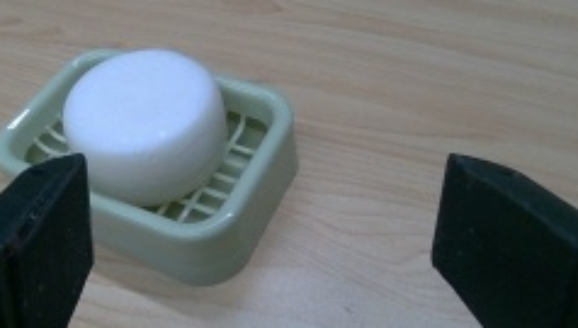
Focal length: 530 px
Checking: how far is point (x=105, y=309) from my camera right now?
about 8.0in

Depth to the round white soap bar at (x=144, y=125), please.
about 7.6in

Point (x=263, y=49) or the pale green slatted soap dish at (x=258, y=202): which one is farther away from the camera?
point (x=263, y=49)

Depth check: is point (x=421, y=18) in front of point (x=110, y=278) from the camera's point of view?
no

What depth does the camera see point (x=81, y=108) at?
about 7.9in

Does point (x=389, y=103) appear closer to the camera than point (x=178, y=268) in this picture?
no

